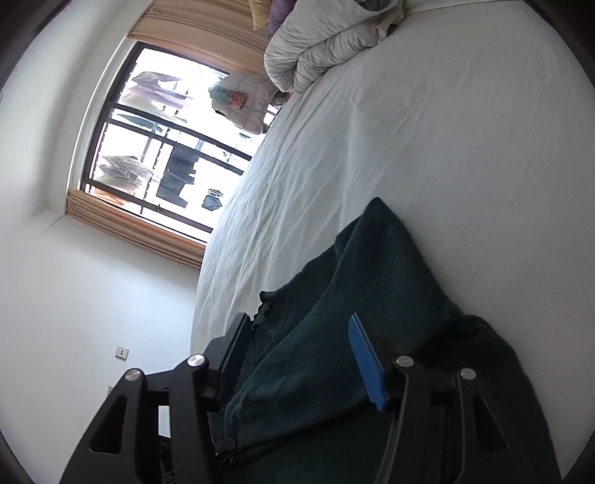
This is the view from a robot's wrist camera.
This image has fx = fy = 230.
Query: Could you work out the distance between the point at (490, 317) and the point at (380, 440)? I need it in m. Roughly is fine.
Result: 0.13
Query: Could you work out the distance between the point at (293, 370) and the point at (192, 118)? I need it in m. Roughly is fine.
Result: 2.76
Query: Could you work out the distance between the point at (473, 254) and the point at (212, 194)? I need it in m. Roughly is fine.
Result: 2.83
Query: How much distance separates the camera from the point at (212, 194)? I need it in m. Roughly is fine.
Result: 2.59
